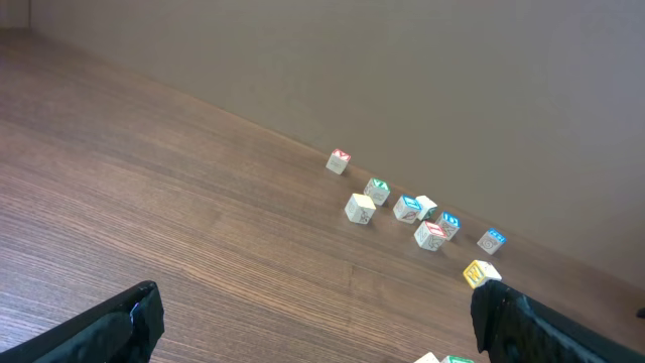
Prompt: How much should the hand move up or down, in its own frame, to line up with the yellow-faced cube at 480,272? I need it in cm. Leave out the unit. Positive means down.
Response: 23.5

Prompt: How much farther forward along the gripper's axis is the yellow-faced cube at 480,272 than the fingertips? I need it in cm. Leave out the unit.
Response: 27.6

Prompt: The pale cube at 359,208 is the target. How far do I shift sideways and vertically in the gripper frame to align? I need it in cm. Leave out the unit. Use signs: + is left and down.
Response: (-5.1, 16.2)

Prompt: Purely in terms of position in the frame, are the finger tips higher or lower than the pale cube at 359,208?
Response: lower

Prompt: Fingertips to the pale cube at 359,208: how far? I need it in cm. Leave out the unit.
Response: 36.7

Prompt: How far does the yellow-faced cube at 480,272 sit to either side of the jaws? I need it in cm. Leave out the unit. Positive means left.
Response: -21.6

